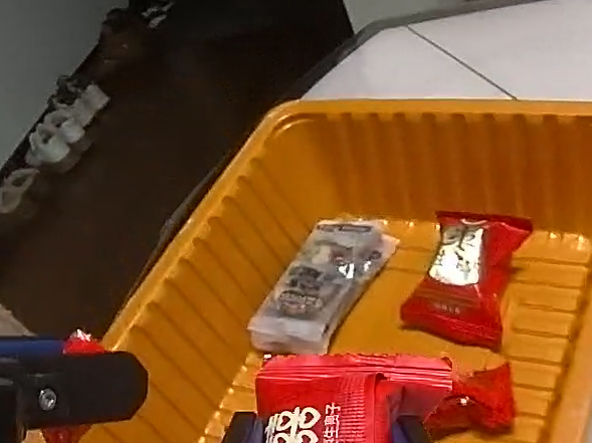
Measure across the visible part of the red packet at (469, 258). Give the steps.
Physical span ≈ 6.2 cm
Endpoints: (447, 338), (481, 215)
Span in pixels = √((481 - 447)² + (338 - 215)²) = 128 px
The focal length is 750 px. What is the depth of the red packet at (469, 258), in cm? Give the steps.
Distance from the camera = focal length · physical span / span in pixels = 750 · 6.2 / 128 = 36.3 cm
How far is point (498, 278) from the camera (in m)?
0.357
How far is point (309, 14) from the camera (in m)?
2.546
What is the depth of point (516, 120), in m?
0.365
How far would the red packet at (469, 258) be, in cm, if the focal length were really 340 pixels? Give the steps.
Distance from the camera = focal length · physical span / span in pixels = 340 · 6.2 / 128 = 16.5 cm
